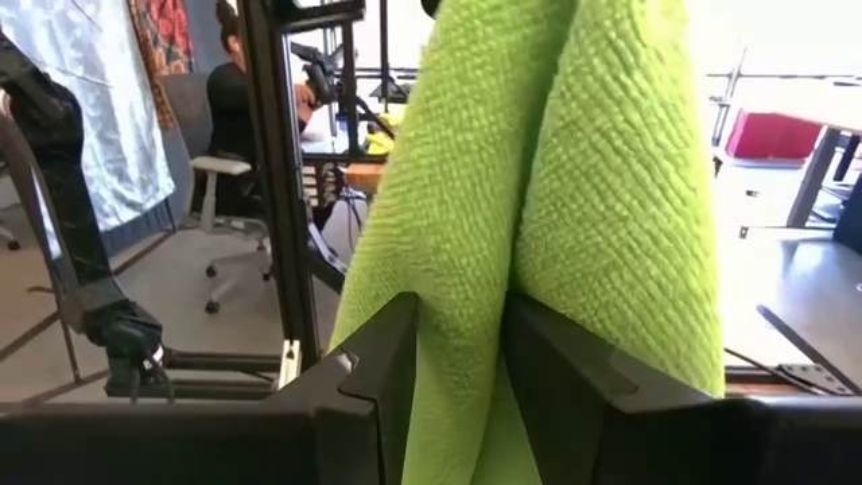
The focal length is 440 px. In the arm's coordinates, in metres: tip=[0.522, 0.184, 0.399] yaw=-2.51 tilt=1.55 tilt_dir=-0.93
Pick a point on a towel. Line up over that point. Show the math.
Towel: pixel (463, 336)
Where the gripper would land: (471, 315)
Error right in the picture: about -0.003 m
Error up in the picture: about -0.009 m
Picture right, in the arm's axes = (cos(yaw), sin(yaw)) = (cos(-2.51), sin(-2.51)) = (-0.807, -0.590)
Picture up, in the arm's axes = (-sin(yaw), cos(yaw)) = (0.590, -0.807)
Move = error right * picture right + error up * picture up = -0.003 * (-0.807, -0.590) + (-0.009) * (0.590, -0.807) = (-0.003, 0.009) m
Target = tip + move = (0.522, 0.184) + (-0.003, 0.009) = (0.519, 0.193) m
Length of the move = sqrt((-0.003)^2 + 0.009^2) = 0.009 m
Lined up before moving (within 0.02 m)? 0.009 < 0.02, so yes
